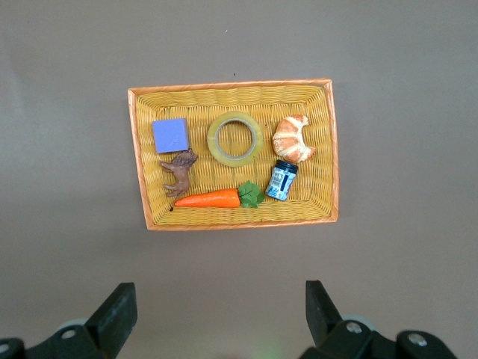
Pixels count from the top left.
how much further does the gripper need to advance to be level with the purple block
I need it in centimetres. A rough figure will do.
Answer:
40 cm.
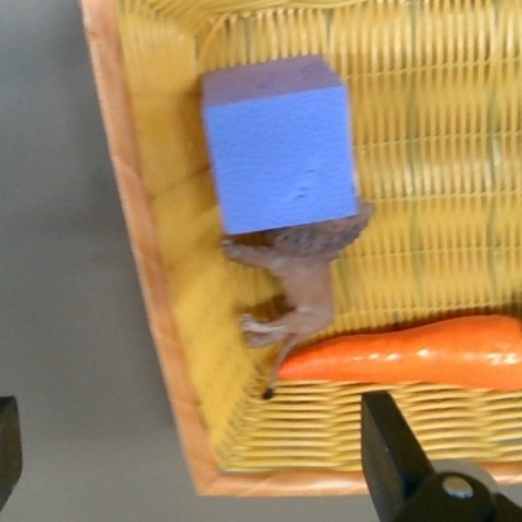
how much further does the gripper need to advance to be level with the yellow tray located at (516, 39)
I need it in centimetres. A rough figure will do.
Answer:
14 cm.
